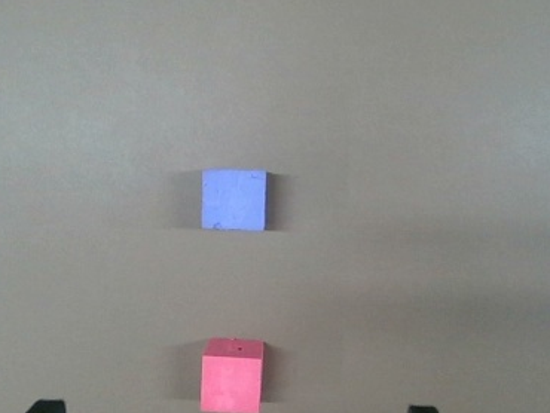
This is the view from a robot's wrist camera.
**how far apart the purple-blue cube at (235, 199) and the pinkish-red cube at (232, 378)
No need to be exact.**
7 inches

**What's the z-distance of pixel (303, 280) from the camera? No need to be exact.**
25 inches

**Tell me how far into the scene pixel (500, 141) sits, measured from the camera. No need to be exact.**
24 inches

**distance camera the pinkish-red cube at (232, 378)
No need to be exact.**
23 inches

**Find out if pixel (354, 27) is farther than 40 inches from the camera**
no

**Quick one: depth of the purple-blue cube at (235, 199)? No need to be exact.**
22 inches

